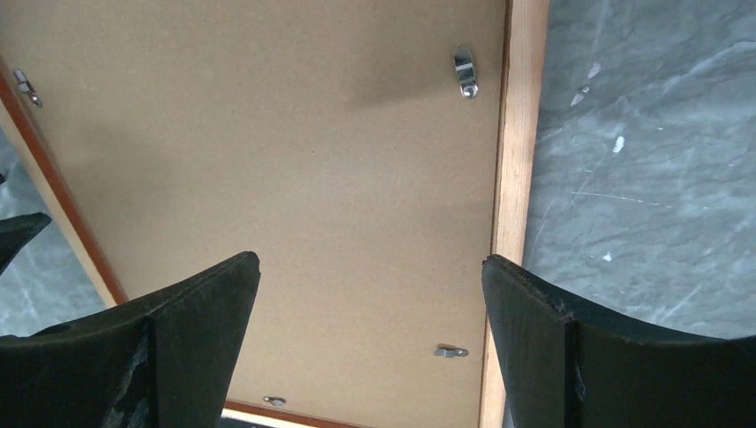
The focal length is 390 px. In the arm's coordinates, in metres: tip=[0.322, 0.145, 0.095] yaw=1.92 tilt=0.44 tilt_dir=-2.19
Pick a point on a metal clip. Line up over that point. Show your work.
Metal clip: at (463, 55)
Going straight down, the gripper lands at: (414, 174)
Gap right in the picture ≈ 0.021 m
Gap up in the picture ≈ 0.065 m
Picture right, in the arm's axes = (cos(yaw), sin(yaw)) = (cos(1.92), sin(1.92)) = (-0.342, 0.940)
Picture up, in the arm's axes = (-sin(yaw), cos(yaw)) = (-0.940, -0.342)
Move = gap right × picture right + gap up × picture up = 0.021 × (-0.342, 0.940) + 0.065 × (-0.940, -0.342) = (-0.068, -0.002) m
Target = tip + move = (0.322, 0.145) + (-0.068, -0.002) = (0.254, 0.143) m
Length of the move = √((-0.068)² + (-0.002)²) = 0.068 m
Lined up already (within 0.02 m)? 0.068 ≥ 0.02, so no
